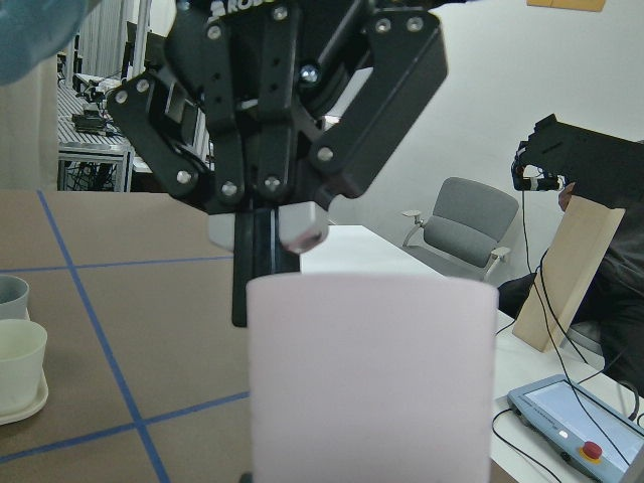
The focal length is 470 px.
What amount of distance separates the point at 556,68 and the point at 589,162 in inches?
62.23

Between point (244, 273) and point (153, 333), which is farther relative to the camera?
point (153, 333)

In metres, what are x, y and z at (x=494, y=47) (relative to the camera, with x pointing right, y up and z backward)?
(0.976, 1.095, -2.647)

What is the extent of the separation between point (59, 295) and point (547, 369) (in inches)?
41.31

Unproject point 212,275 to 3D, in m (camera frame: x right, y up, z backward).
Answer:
(-0.220, -0.070, -0.930)

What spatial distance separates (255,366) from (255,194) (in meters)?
0.08

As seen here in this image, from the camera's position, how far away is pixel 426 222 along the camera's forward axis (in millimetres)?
2786

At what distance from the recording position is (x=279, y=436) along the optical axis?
12.3 centimetres

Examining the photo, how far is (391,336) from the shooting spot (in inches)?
4.57

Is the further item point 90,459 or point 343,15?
point 90,459

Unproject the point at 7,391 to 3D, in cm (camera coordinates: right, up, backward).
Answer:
(-34.6, -16.7, -50.7)

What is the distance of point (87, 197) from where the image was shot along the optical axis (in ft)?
3.74

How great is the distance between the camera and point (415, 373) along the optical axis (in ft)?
0.38

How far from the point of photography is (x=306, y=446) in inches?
4.67

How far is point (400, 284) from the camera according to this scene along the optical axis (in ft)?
0.39

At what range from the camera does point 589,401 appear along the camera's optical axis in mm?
967

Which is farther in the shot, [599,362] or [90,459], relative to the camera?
[599,362]

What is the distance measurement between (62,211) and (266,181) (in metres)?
1.02

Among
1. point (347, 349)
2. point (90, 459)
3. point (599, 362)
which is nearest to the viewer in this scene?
point (347, 349)

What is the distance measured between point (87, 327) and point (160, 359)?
0.420 ft

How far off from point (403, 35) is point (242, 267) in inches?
4.17

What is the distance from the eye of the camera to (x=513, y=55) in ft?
8.42

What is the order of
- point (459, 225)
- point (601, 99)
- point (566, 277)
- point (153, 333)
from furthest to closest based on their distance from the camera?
point (459, 225), point (601, 99), point (566, 277), point (153, 333)
